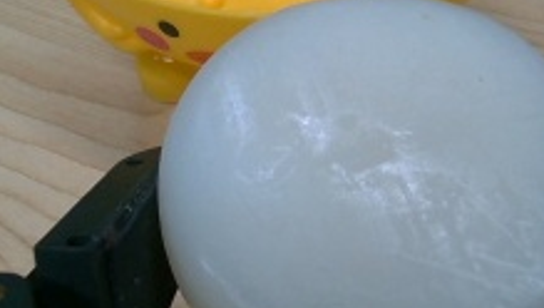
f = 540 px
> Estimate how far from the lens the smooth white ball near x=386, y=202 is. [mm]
64 millimetres
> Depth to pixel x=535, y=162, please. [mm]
66 millimetres
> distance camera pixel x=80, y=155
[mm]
178 millimetres
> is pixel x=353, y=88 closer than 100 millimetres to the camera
yep
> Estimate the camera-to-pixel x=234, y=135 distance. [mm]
70 millimetres
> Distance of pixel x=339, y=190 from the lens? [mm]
65 millimetres
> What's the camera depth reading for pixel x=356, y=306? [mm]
61 millimetres
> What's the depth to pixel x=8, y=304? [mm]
65 millimetres
